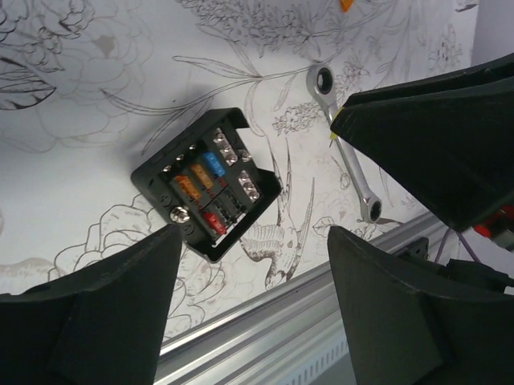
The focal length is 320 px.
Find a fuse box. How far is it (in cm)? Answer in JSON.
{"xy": [204, 182], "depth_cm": 21.7}
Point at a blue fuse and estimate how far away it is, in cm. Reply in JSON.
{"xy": [214, 166], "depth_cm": 22.1}
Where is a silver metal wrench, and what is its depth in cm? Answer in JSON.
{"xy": [320, 79], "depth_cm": 32.5}
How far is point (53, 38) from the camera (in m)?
0.177
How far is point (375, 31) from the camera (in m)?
0.375
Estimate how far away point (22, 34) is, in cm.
16.8
